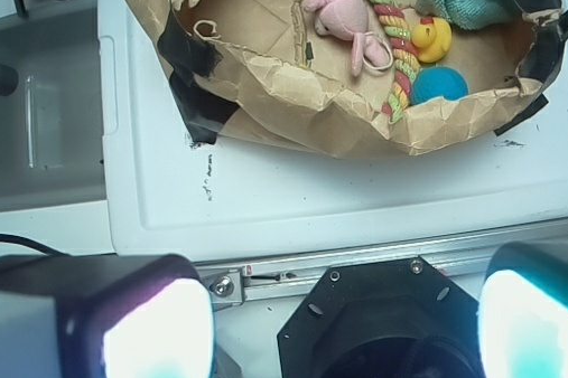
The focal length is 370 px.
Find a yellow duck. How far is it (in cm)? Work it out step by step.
Location: (433, 34)
Edge pixels: (431, 17), (431, 62)
Size in the image = 62 - 17 = 45 px
True size: about 3.3 cm
Distance = focal length * true size / size in the image = 370 * 3.3 / 45 = 27.1 cm
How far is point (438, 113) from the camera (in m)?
0.18
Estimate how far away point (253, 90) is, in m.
0.18
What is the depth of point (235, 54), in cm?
17.4
